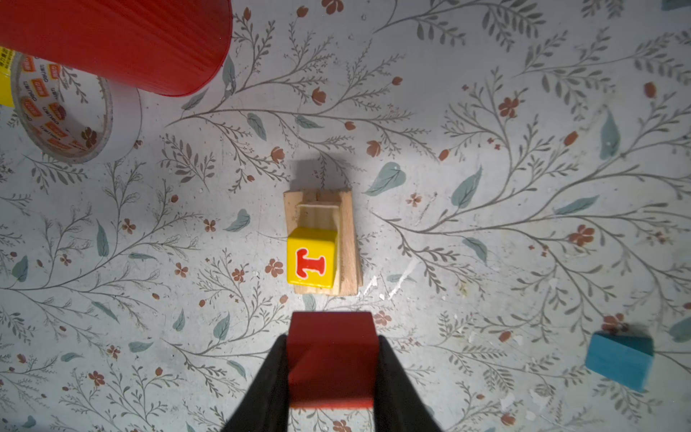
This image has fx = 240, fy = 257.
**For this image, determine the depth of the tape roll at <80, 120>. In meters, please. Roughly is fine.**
0.22

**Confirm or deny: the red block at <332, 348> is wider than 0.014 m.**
yes

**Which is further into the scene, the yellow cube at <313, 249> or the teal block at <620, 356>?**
teal block

